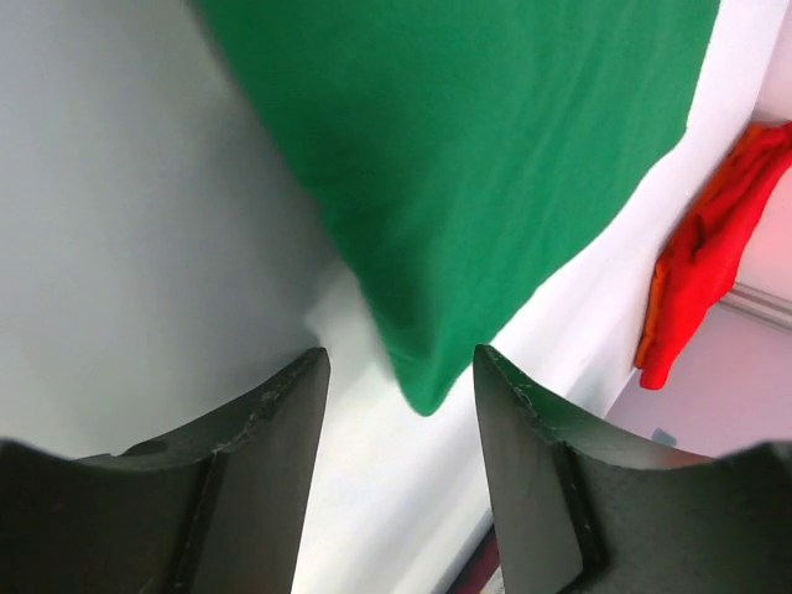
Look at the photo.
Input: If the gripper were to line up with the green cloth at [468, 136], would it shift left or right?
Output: Right, that's it.
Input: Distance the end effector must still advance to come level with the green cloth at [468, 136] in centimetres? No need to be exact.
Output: That'd be 3cm.
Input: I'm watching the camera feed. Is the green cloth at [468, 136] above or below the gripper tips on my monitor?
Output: The green cloth at [468, 136] appears above the gripper tips in the photo.
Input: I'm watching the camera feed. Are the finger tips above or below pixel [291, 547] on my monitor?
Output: The finger tips appear above pixel [291, 547] in the picture.
